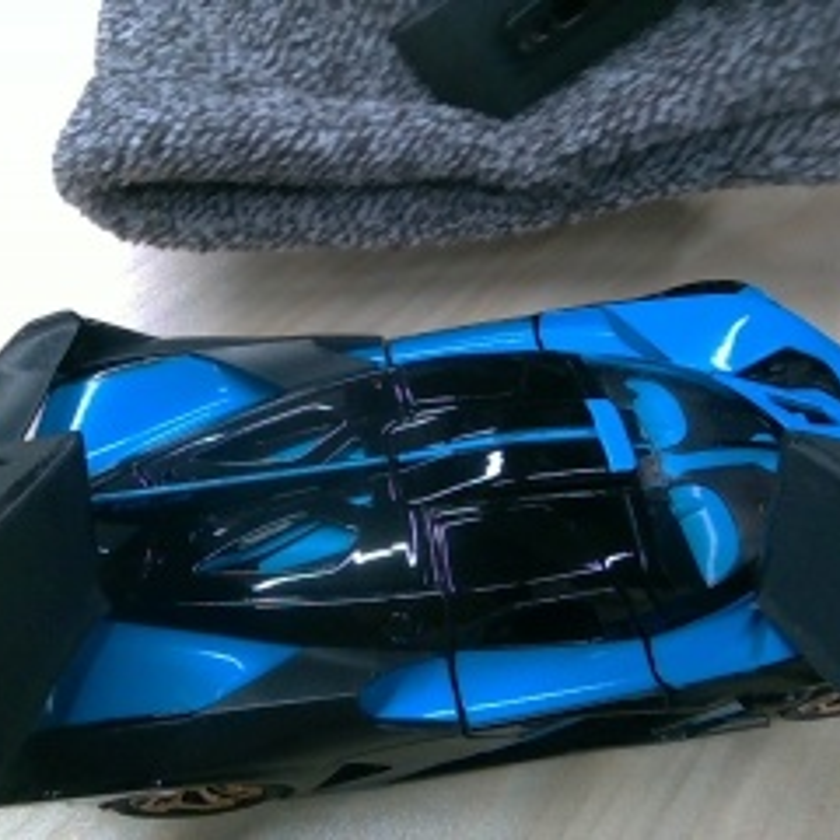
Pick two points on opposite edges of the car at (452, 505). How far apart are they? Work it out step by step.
Physical size ≈ 6.4 cm
Opposite edges: (444, 329), (465, 763)
Apparent size = √((465 - 444)² + (763 - 329)²) = 435 px
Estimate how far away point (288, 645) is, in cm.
9.5
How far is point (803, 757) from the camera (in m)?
0.110
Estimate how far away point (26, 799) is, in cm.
7.9
